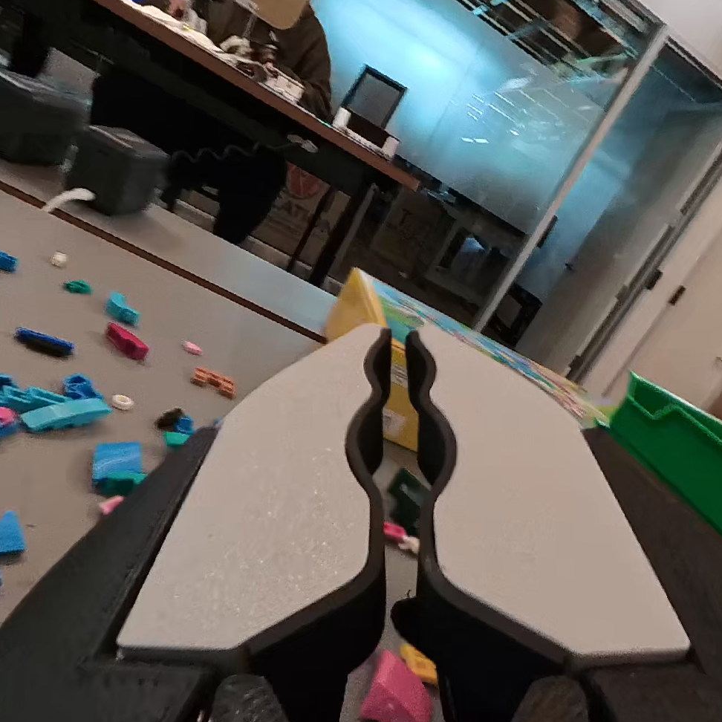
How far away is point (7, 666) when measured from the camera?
0.213ft

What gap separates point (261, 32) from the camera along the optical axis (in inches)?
71.78

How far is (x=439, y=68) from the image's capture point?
3.64 metres

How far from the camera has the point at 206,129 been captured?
1.66 m

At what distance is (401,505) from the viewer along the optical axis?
0.31 meters

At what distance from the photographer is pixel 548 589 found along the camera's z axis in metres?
0.07

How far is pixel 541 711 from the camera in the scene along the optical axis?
5.6 cm

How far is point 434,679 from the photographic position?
0.22m
